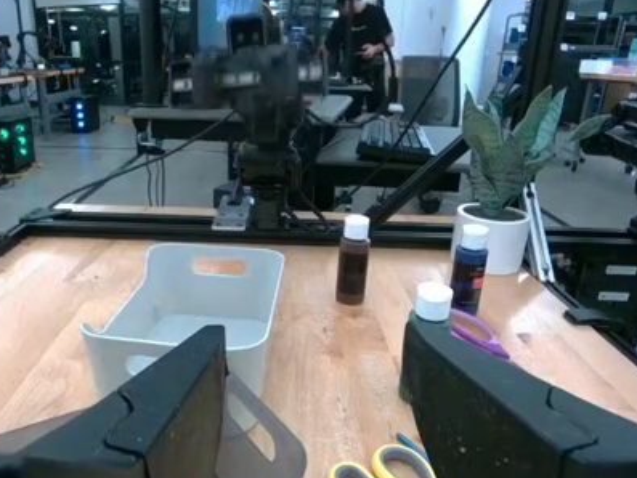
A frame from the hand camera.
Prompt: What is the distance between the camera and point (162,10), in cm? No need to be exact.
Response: Maybe 109 cm.

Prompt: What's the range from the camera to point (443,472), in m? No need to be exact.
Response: About 0.09 m from the camera.

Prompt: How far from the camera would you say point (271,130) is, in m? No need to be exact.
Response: The depth is 0.70 m.

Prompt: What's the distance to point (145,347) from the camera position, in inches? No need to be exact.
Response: I'd estimate 14 in.

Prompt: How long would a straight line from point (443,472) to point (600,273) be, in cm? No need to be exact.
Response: Estimated: 84 cm.

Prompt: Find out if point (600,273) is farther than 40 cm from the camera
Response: yes

